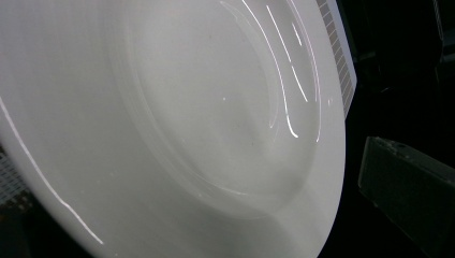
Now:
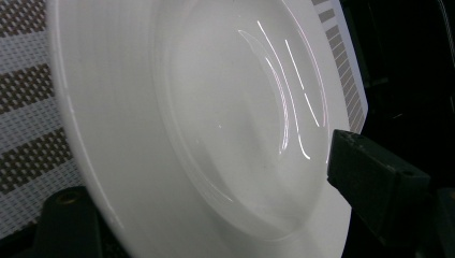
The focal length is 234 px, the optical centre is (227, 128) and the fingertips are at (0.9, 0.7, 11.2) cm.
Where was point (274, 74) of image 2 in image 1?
[259, 43]
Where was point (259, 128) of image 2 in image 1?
[246, 104]
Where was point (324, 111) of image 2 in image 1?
[316, 85]
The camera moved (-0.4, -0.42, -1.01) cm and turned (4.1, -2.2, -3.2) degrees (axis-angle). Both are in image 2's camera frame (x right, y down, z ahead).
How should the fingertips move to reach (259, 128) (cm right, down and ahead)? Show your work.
Same point in image 1: (246, 104)
Lens distortion: small
Without the rotation = (246, 104) rotated by (-4.1, 2.2, 3.2) degrees = (256, 122)
Disparity in y = 122 - 128 = -6 px, too small to triangulate
Estimated depth ≈ 15.6 cm
Right of the camera = (x - centre x) · depth / focal length = (259 - 227) · 15.6 / 234 = 2.1 cm
Down from the camera = (y - centre y) · depth / focal length = (128 - 128) · 15.6 / 234 = 0.0 cm
Offset = (right, down, depth) - fingertips = (2.1, 0.0, 15.6) - (0.9, 0.7, 11.2) = (1.2, -0.7, 4.4) cm
Between the fingers? no
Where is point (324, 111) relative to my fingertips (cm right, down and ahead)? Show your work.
Same point in image 1: (316, 85)
Lens distortion: small
Without the rotation = (316, 85) rotated by (-4.1, 2.2, 3.2) degrees = (327, 107)
Disparity in y = 107 - 111 = -4 px, too small to triangulate
Estimated depth ≈ 18.9 cm
Right of the camera = (x - centre x) · depth / focal length = (324 - 227) · 18.9 / 234 = 7.8 cm
Down from the camera = (y - centre y) · depth / focal length = (111 - 128) · 18.9 / 234 = -1.4 cm
Offset = (right, down, depth) - fingertips = (7.8, -1.4, 18.9) - (0.9, 0.7, 11.2) = (6.9, -2.1, 7.7) cm
Between the fingers? no
